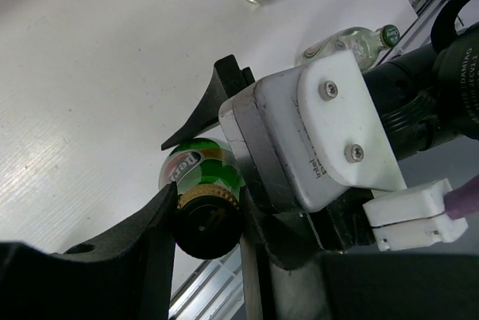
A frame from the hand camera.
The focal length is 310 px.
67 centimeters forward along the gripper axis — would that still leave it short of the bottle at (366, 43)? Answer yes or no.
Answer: no
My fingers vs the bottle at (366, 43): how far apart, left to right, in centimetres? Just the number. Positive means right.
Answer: +18.1
